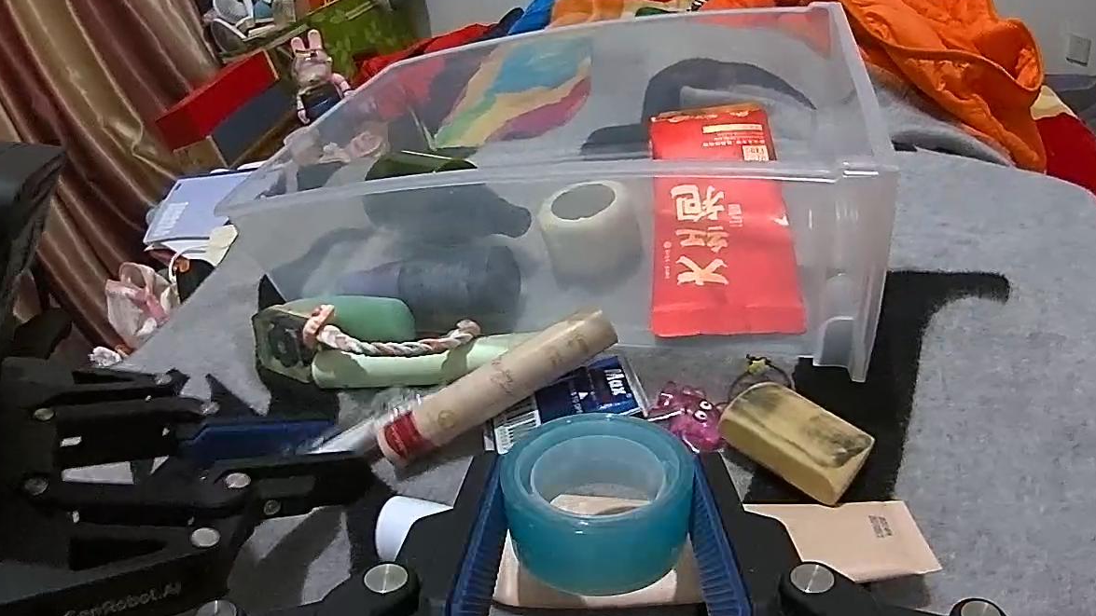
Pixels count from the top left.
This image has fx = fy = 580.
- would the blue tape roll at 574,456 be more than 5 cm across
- no
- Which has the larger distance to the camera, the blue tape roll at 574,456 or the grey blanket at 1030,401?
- the grey blanket
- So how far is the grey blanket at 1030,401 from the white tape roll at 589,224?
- 14.9 cm
